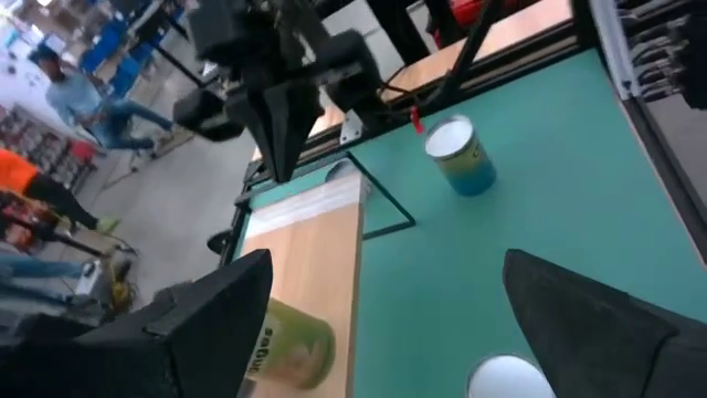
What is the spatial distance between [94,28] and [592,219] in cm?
546.3

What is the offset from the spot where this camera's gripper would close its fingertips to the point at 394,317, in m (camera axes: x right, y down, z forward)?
(0.041, 0.134, 0.367)

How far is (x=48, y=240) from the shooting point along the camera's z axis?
9.780 feet

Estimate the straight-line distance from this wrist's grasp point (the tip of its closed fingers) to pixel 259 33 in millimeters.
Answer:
232

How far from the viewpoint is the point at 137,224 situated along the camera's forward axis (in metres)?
3.561

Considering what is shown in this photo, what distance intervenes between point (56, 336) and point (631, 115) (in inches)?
117.87

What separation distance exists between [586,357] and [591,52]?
58.4 centimetres

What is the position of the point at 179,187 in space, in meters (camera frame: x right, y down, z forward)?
(-1.713, -0.145, 3.447)

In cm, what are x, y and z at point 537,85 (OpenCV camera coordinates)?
(27.4, -17.7, 53.9)

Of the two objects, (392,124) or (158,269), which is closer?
(392,124)

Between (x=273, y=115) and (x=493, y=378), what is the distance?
28.2cm

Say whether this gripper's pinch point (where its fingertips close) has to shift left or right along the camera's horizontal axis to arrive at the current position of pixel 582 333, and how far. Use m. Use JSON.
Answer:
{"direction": "right", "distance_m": 0.037}

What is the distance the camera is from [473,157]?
45.5 centimetres

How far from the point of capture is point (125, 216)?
3.882 metres

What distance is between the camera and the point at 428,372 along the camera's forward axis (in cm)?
41.4

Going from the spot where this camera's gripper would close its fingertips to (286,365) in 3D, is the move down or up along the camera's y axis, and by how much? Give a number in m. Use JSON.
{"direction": "down", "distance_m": 0.113}

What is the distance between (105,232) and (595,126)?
14.452ft

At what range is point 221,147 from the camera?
3.371m

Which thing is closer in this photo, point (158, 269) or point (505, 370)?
point (505, 370)

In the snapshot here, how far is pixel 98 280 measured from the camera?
2975mm

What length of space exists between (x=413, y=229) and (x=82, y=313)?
3.294 metres

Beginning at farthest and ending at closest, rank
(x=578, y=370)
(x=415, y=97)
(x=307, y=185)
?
(x=307, y=185), (x=415, y=97), (x=578, y=370)

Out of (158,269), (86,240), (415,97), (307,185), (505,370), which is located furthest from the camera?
(86,240)

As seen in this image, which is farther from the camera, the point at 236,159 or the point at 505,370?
the point at 236,159

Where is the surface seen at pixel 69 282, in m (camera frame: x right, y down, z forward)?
(-2.593, 0.721, 3.192)

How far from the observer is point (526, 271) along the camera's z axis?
9.4cm

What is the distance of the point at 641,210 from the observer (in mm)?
379
